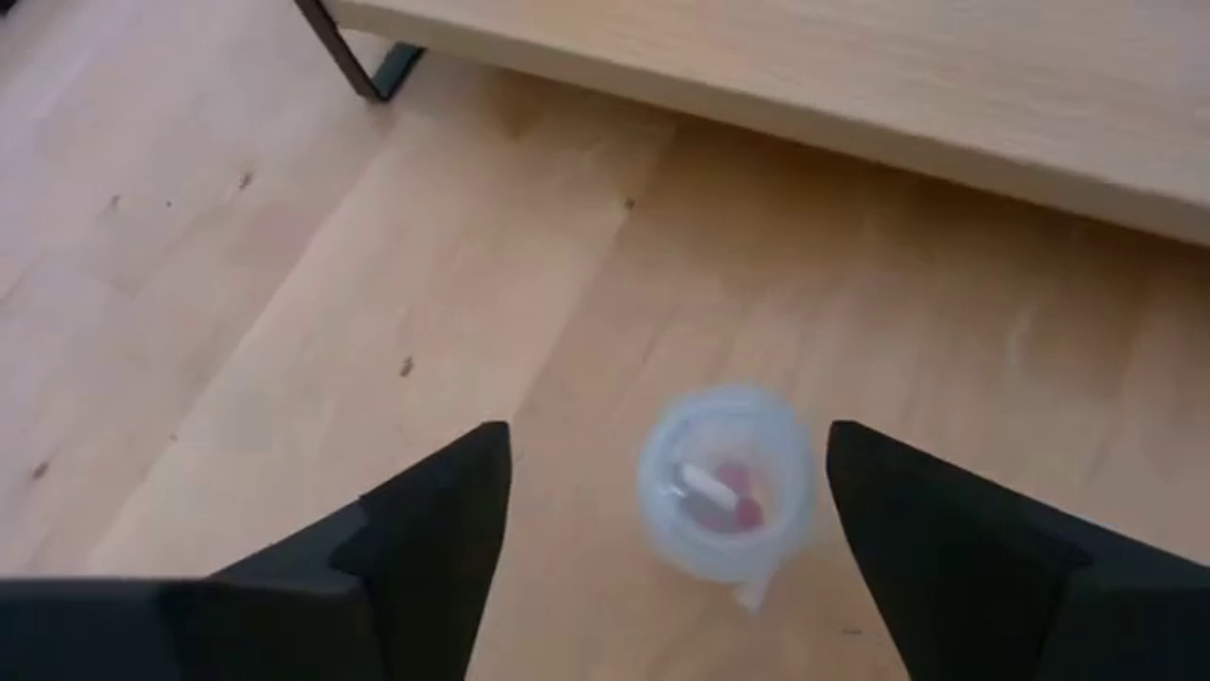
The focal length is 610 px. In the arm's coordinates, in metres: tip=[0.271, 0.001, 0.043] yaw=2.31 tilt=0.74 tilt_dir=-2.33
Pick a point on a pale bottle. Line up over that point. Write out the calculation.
Pale bottle: pixel (725, 500)
Where the gripper would land: (663, 500)
Offset right in the picture ≈ 0.016 m
Offset up in the picture ≈ 0.000 m
Picture right, in the arm's axes = (cos(yaw), sin(yaw)) = (cos(2.31), sin(2.31)) = (-0.674, 0.739)
Picture up, in the arm's axes = (-sin(yaw), cos(yaw)) = (-0.739, -0.674)
Move = offset right × picture right + offset up × picture up = 0.016 × (-0.674, 0.739) + 0.000 × (-0.739, -0.674) = (-0.011, 0.012) m
Goal = tip + move = (0.271, 0.001) + (-0.011, 0.012) = (0.260, 0.013) m
Length of the move = √((-0.011)² + 0.012²) = 0.016 m
Lined up to begin with (within 0.02 m)? 0.016 < 0.02, so yes
